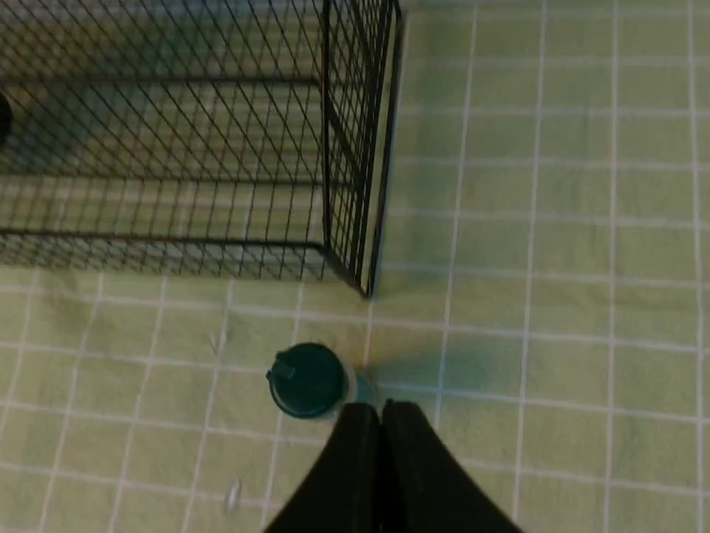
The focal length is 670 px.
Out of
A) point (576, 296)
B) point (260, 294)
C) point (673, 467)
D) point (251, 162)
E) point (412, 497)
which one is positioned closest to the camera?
point (412, 497)

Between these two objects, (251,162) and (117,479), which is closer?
(117,479)

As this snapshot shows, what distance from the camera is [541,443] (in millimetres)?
387

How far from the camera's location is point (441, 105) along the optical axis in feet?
1.572

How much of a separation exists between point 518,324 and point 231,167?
0.232m

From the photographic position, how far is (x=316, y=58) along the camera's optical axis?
51.0 cm

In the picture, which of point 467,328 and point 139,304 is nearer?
point 467,328

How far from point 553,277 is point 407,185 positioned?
0.116m

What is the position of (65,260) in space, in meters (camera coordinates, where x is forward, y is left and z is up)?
(0.487, 0.209, 0.004)

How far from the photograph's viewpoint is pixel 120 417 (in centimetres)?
43.9

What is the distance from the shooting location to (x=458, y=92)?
0.481m

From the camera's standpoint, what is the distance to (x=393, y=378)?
16.33 inches

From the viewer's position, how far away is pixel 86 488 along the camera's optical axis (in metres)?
0.427

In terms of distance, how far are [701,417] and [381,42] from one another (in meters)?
0.308

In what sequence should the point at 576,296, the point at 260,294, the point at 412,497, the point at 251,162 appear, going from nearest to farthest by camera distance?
the point at 412,497 → the point at 576,296 → the point at 260,294 → the point at 251,162

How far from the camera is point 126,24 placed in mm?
554

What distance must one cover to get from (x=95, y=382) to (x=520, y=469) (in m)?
0.279

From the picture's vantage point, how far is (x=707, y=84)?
1.474ft

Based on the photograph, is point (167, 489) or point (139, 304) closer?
point (167, 489)

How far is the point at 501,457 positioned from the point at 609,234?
0.509 feet

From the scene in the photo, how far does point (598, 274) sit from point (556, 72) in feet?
0.498

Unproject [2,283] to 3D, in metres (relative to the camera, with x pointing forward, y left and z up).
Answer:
(0.489, 0.255, -0.012)

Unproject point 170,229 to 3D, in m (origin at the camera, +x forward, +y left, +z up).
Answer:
(0.481, 0.132, 0.027)
